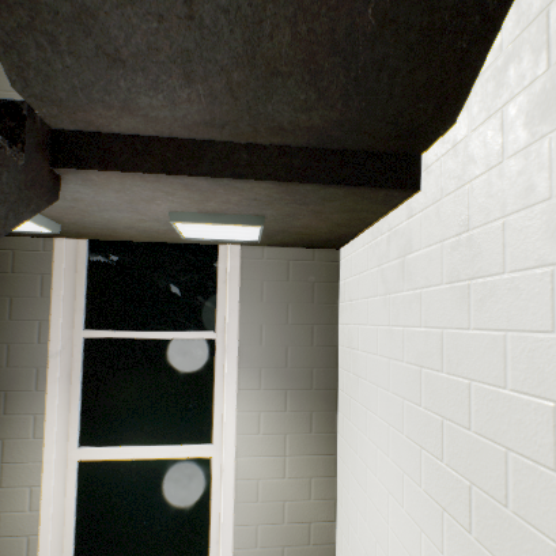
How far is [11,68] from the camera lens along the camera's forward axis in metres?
1.42

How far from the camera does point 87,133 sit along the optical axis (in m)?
1.78

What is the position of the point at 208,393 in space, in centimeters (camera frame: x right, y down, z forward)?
(-54, 92, 345)

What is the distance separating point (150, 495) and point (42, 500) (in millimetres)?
718

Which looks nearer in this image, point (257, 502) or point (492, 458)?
point (492, 458)

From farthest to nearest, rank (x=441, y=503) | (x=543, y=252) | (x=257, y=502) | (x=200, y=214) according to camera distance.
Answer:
(x=257, y=502) → (x=200, y=214) → (x=441, y=503) → (x=543, y=252)

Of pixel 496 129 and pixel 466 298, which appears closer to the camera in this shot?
pixel 496 129

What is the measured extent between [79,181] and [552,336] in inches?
72.3

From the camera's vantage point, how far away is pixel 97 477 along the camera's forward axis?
131 inches

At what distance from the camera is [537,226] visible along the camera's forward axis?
110 centimetres

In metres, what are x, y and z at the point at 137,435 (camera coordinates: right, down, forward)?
(-1.07, 1.22, 3.38)

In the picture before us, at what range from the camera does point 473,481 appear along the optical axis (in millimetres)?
1346

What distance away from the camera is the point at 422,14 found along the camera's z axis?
1.28 metres

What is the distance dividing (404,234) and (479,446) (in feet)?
3.41

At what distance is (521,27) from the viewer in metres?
1.21

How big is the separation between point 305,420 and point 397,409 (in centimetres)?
138

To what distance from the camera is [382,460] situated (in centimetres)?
224

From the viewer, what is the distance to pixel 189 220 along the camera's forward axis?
2393 mm

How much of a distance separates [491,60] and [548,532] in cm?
135

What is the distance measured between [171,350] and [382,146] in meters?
2.37

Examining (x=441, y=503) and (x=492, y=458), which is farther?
(x=441, y=503)

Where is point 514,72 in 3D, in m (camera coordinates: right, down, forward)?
(0.68, -0.59, 1.23)

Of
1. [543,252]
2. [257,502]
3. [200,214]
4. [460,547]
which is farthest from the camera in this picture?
[257,502]
